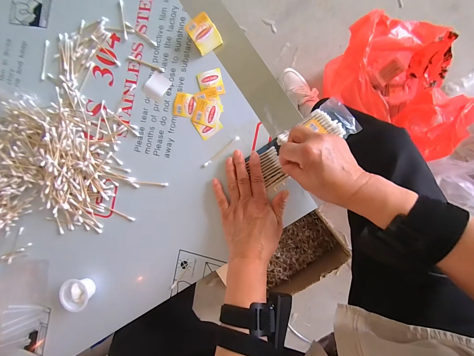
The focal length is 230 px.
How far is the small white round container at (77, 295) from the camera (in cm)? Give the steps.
Opposite edges: (59, 292), (95, 292)
True size: about 6.4 cm
Size in the image = 95 - 59 = 36 px
Depth = focal length * true size / size in the image = 230 * 6.4 / 36 = 40.9 cm
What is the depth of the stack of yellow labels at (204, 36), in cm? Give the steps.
Opposite edges: (194, 17), (214, 49)
True size: about 6.1 cm
Size in the image = sqrt((214 - 194)^2 + (49 - 17)^2) = 38 px
Depth = focal length * true size / size in the image = 230 * 6.1 / 38 = 36.9 cm
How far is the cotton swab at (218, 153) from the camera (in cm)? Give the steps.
Opposite edges: (201, 167), (239, 136)
True size: about 7.9 cm
Size in the image = sqrt((239 - 201)^2 + (167 - 136)^2) = 49 px
Depth = focal length * true size / size in the image = 230 * 7.9 / 49 = 37.1 cm
